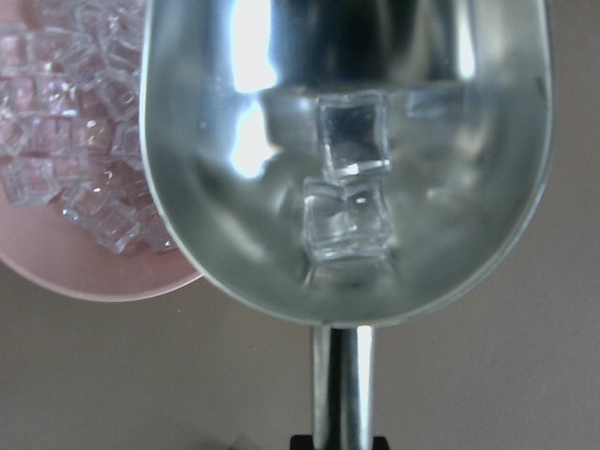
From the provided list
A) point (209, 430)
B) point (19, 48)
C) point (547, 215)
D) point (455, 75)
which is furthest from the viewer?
point (209, 430)

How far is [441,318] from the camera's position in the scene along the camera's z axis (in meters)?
0.290

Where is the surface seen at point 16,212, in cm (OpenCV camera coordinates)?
(-15.8, -0.6, 24.1)

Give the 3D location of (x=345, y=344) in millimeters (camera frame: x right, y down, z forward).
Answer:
(11, 31, 109)

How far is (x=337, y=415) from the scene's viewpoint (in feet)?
0.379

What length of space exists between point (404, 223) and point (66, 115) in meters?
0.224

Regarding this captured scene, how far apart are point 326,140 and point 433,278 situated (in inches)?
1.72

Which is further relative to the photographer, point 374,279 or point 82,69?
point 82,69

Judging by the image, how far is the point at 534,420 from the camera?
0.943 ft

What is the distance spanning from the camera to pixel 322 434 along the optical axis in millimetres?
118

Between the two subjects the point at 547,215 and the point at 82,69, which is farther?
the point at 547,215

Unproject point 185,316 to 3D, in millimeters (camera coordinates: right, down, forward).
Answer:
(-85, 68, 319)

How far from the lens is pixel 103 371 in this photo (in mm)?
334

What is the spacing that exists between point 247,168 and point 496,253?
0.065 metres

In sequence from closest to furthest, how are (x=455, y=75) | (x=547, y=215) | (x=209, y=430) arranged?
(x=455, y=75) < (x=547, y=215) < (x=209, y=430)

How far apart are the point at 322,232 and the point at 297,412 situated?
0.244 m

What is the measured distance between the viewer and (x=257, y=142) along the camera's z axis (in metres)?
0.112

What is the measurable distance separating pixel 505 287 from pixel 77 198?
0.273 meters

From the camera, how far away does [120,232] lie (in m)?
0.254

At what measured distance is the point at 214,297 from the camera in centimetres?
31.4

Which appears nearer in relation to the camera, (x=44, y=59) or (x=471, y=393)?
(x=44, y=59)

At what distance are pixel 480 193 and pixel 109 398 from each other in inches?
13.13

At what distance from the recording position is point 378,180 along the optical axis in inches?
4.39
